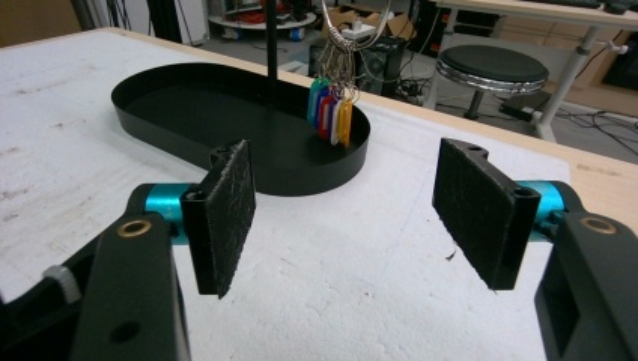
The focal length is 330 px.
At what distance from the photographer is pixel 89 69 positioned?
47.1 centimetres

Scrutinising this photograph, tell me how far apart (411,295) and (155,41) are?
67.8 cm

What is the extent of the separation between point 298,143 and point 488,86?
78.2cm

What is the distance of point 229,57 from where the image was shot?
1.864 ft

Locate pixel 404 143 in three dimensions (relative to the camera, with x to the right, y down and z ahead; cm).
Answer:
(9.2, -4.0, 35.1)

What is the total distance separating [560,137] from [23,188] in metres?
1.98

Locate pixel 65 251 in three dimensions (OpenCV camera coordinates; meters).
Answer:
(-0.172, 0.048, 0.220)

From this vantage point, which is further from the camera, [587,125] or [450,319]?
[587,125]

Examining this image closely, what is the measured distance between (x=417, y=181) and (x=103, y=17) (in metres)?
2.10

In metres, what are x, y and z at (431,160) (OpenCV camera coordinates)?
(0.114, -0.021, 0.330)

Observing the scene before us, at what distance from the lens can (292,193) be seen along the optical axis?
272 mm

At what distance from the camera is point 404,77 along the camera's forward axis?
2.19 m

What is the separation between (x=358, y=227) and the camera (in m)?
0.25

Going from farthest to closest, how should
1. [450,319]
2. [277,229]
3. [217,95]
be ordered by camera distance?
1. [217,95]
2. [277,229]
3. [450,319]

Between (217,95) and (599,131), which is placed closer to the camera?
(217,95)

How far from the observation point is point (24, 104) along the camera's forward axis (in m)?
0.38

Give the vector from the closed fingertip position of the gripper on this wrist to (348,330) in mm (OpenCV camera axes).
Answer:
(8, 77, 74)

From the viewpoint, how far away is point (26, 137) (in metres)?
0.33

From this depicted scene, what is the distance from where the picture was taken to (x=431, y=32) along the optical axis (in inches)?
98.35

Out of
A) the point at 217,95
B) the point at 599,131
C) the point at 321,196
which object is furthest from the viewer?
the point at 599,131

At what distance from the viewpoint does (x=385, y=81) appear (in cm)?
171.8

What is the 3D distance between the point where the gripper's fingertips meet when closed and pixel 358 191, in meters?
0.17

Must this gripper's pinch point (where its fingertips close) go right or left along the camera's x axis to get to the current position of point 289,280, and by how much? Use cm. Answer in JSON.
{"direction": "left", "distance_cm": 2.7}

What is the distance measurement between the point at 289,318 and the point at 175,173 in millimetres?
174

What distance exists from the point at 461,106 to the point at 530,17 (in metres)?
0.81

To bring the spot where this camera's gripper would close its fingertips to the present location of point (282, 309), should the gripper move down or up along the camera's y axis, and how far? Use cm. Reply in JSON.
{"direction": "down", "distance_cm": 6.8}

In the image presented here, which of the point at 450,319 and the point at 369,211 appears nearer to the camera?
the point at 450,319
